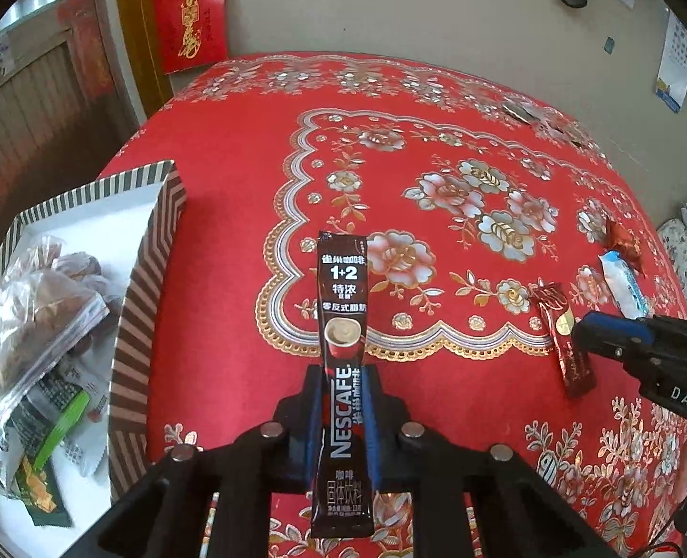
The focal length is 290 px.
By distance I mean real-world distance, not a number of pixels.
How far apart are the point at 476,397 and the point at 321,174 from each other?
0.640 feet

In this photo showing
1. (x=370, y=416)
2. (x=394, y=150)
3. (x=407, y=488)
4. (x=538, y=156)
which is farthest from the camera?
(x=538, y=156)

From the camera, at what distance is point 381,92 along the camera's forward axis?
0.338 m

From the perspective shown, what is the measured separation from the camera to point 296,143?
251 mm

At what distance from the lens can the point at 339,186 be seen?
21.9 cm

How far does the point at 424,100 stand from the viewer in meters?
0.340

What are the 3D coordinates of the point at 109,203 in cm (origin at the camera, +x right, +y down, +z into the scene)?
(-19.6, -6.8, 18.1)

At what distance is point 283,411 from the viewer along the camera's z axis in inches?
3.44

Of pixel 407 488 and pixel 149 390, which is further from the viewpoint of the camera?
pixel 149 390

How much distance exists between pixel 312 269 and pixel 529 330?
5.96 inches

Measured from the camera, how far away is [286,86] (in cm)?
33.3

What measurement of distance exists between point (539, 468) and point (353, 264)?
16.7 cm

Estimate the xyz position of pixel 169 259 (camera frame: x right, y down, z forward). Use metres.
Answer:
(-0.118, -0.015, 0.174)

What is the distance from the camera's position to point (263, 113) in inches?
11.21

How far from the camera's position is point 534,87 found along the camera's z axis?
0.460 metres

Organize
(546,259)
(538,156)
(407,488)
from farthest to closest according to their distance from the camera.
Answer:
1. (538,156)
2. (546,259)
3. (407,488)

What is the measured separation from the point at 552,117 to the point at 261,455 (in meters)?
0.697

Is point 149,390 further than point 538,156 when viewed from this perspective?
No

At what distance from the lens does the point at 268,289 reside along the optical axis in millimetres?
167

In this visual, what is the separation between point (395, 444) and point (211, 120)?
13.83 inches

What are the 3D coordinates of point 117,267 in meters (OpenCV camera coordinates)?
(-0.163, -0.012, 0.165)

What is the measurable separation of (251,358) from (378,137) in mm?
235

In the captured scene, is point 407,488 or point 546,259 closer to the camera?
point 407,488
